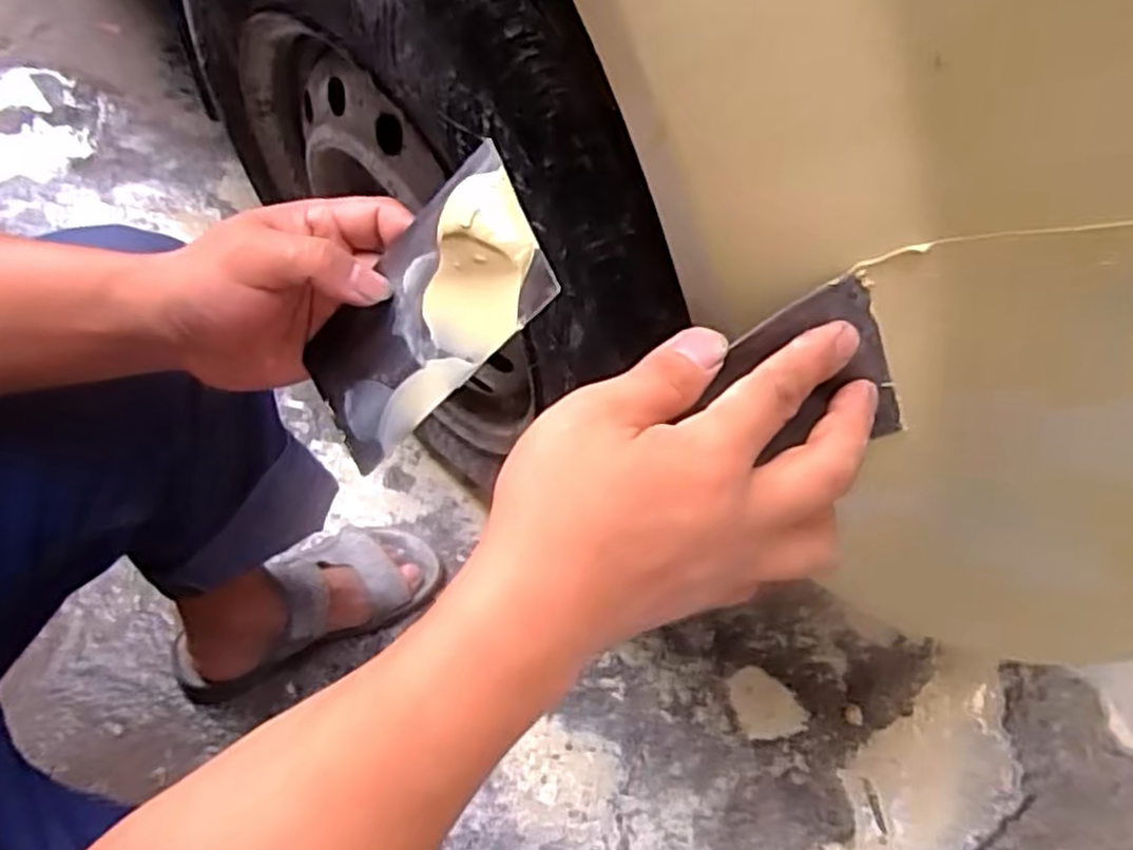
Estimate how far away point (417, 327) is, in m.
0.34
